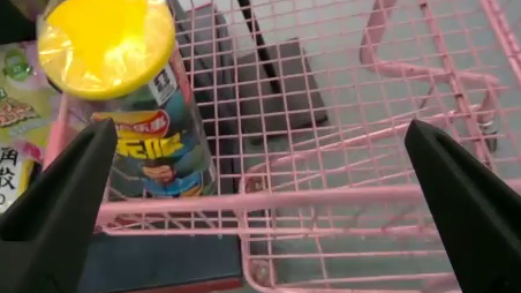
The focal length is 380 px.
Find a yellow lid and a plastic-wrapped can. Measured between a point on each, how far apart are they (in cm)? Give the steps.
Yellow lid: pixel (107, 34), depth ≈ 19.2 cm
Plastic-wrapped can: pixel (110, 58), depth ≈ 18.7 cm
Offset in the image plane ≈ 1.4 cm
Depth offset = 19.2 − 18.7 = 0.5 cm
Total distance = √(offset in the image plane² + depth offset²) = √(1.4² + 0.5²) = 1.5 cm
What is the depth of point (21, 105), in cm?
43.4
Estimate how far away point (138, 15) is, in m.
0.196
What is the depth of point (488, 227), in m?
0.082
